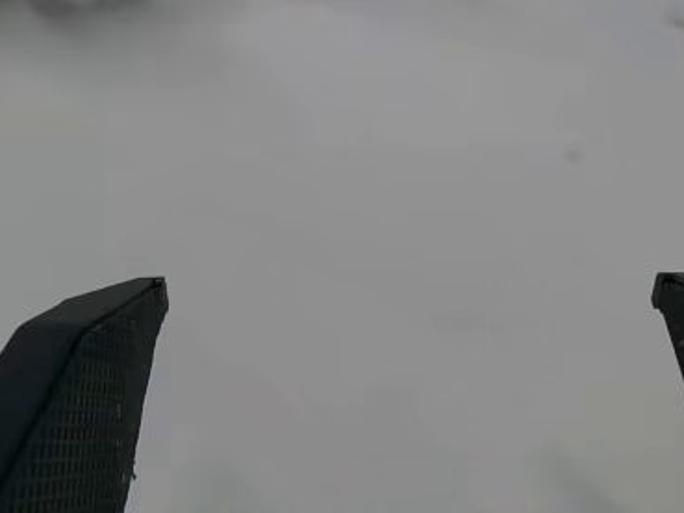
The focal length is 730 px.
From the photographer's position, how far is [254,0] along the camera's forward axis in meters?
0.32

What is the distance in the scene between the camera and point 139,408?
9.3 centimetres

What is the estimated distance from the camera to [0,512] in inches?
2.32

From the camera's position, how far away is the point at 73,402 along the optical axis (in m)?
0.07

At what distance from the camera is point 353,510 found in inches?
5.98

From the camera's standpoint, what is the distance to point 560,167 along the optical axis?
9.51 inches
